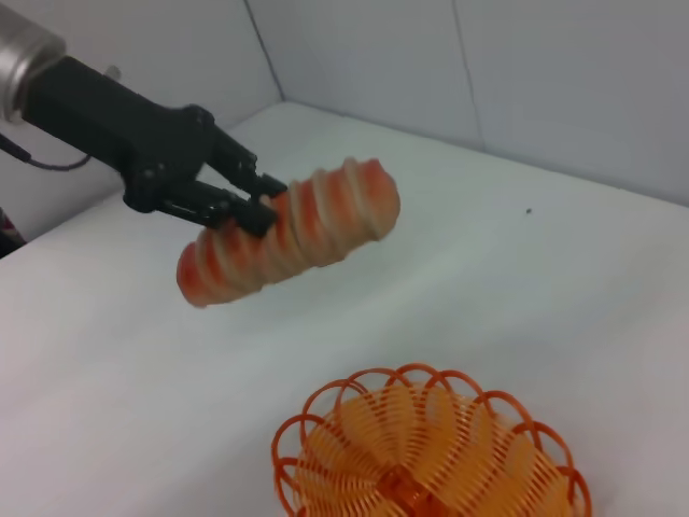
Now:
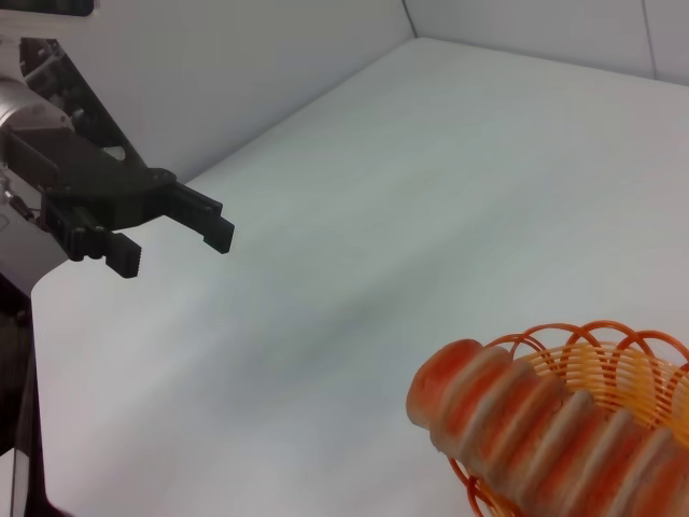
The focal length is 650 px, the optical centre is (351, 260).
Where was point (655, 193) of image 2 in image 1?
[479, 252]
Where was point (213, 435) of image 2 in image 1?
[61, 491]
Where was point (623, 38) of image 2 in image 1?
[458, 115]
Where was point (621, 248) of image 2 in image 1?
[450, 300]
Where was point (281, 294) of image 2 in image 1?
[140, 346]
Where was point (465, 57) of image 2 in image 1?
[328, 123]
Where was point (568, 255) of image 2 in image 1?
[407, 306]
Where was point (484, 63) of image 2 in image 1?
[345, 129]
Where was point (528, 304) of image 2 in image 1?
[370, 351]
